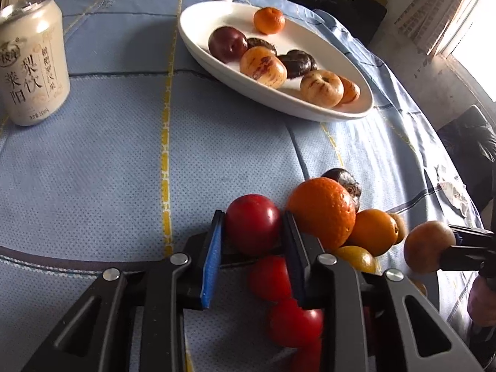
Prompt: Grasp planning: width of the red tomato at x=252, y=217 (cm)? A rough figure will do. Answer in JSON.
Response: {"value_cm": 3}

